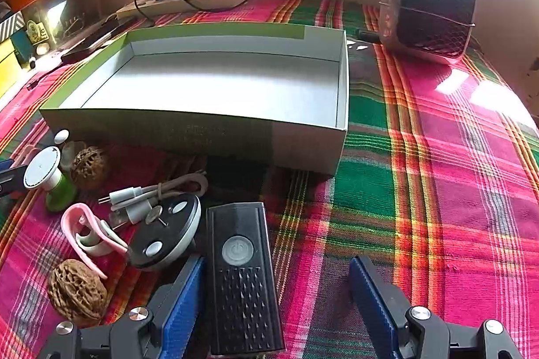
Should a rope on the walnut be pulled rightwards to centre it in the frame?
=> Yes
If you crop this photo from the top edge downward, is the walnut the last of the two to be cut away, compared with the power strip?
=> Yes
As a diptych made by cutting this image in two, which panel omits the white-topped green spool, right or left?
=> Right
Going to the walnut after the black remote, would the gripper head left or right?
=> Left
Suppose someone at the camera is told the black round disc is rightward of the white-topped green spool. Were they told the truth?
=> Yes
